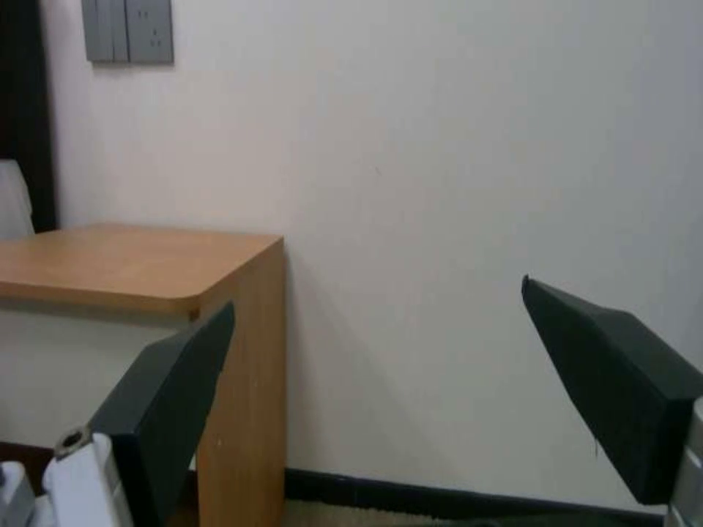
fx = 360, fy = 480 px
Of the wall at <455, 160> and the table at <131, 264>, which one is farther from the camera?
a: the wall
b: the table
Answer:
a
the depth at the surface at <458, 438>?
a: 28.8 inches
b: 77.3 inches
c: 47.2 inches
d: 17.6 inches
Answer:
a
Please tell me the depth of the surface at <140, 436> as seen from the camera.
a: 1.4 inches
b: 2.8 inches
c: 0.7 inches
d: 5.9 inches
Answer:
b
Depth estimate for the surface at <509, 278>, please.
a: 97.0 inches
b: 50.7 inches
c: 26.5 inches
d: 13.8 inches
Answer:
c
